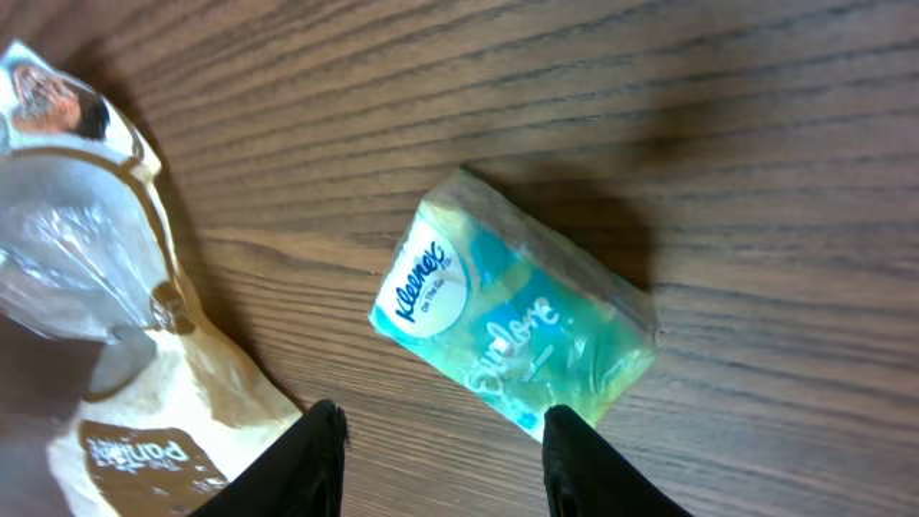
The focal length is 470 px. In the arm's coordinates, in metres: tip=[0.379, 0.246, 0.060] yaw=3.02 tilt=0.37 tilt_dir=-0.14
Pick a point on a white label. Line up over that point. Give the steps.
White label: at (422, 295)
Going straight down, the gripper lands at: (503, 336)
Offset right in the picture: about -0.024 m
Offset up in the picture: about 0.007 m
Picture right, in the arm's axes = (cos(yaw), sin(yaw)) = (cos(3.02), sin(3.02)) = (-0.993, 0.121)
Picture up, in the arm's axes = (-sin(yaw), cos(yaw)) = (-0.121, -0.993)
Move = offset right * picture right + offset up * picture up = -0.024 * (-0.993, 0.121) + 0.007 * (-0.121, -0.993) = (0.023, -0.010) m
New position = tip + move = (0.379, 0.246) + (0.023, -0.010) = (0.402, 0.236) m
Length of the move = sqrt(0.023^2 + (-0.010)^2) = 0.025 m
Already lined up (within 0.02 m)? 0.025 >= 0.02, so no
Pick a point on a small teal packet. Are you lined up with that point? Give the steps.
Small teal packet: at (503, 303)
Going straight down, the gripper lands at: (503, 336)
Offset right in the picture: about -0.001 m
Offset up in the picture: about 0.009 m
Picture right, in the arm's axes = (cos(yaw), sin(yaw)) = (cos(3.02), sin(3.02)) = (-0.993, 0.121)
Picture up, in the arm's axes = (-sin(yaw), cos(yaw)) = (-0.121, -0.993)
Move = offset right * picture right + offset up * picture up = -0.001 * (-0.993, 0.121) + 0.009 * (-0.121, -0.993) = (0.000, -0.009) m
New position = tip + move = (0.379, 0.246) + (0.000, -0.009) = (0.379, 0.237) m
Length of the move = sqrt(0.000^2 + (-0.009)^2) = 0.009 m
Lined up (within 0.02 m)? 0.009 < 0.02, so yes
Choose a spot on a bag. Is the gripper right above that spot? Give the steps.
Bag: at (180, 415)
Going straight down, the gripper lands at: (503, 336)
Offset right in the picture: about -0.136 m
Offset up in the picture: about -0.070 m
Picture right, in the arm's axes = (cos(yaw), sin(yaw)) = (cos(3.02), sin(3.02)) = (-0.993, 0.121)
Picture up, in the arm's axes = (-sin(yaw), cos(yaw)) = (-0.121, -0.993)
Move = offset right * picture right + offset up * picture up = -0.136 * (-0.993, 0.121) + (-0.070) * (-0.121, -0.993) = (0.144, 0.053) m
New position = tip + move = (0.379, 0.246) + (0.144, 0.053) = (0.523, 0.299) m
Length of the move = sqrt(0.144^2 + 0.053^2) = 0.153 m
Lined up (within 0.02 m)? 0.153 >= 0.02, so no
